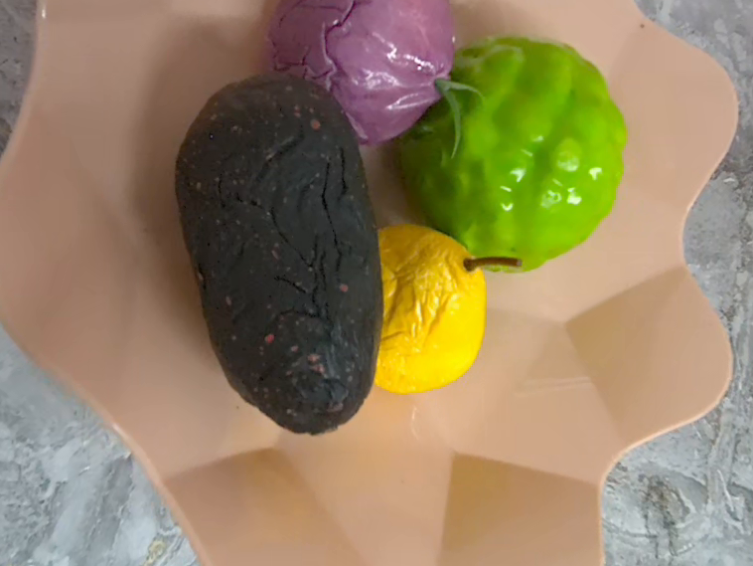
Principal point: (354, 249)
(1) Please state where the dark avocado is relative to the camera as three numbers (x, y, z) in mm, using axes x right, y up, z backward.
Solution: [-16, 17, -167]
